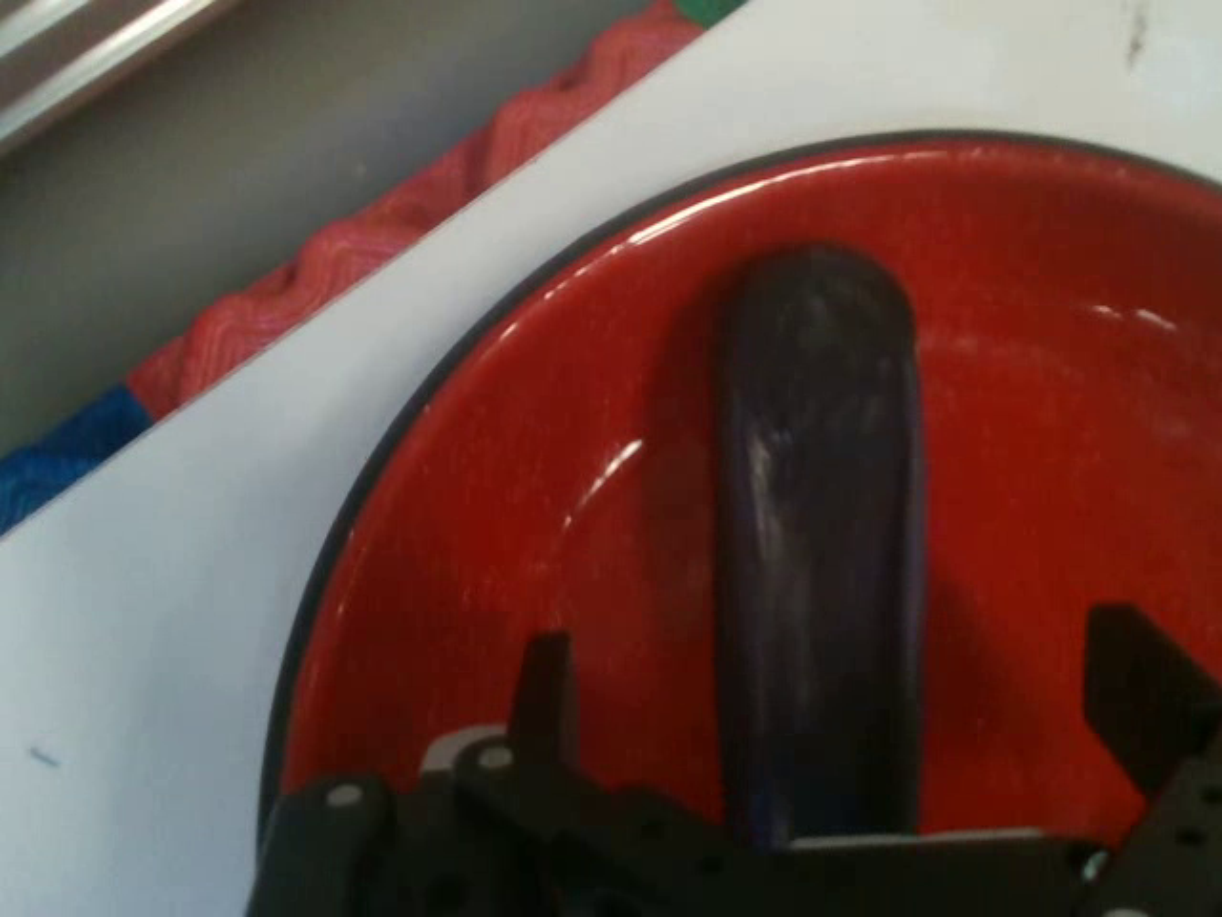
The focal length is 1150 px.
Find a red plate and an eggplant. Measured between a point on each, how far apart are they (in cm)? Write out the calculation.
Red plate: pixel (478, 514), depth ≈ 22.8 cm
Eggplant: pixel (820, 554), depth ≈ 21.0 cm
Gap across the image ≈ 6.5 cm
Depth gap = 22.8 - 21.0 = 1.8 cm
Distance = √(gap across the image² + depth gap²) = √(6.5² + 1.8²) = 6.7 cm
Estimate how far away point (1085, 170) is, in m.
0.227
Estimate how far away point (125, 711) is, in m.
0.228
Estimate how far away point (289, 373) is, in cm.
24.4
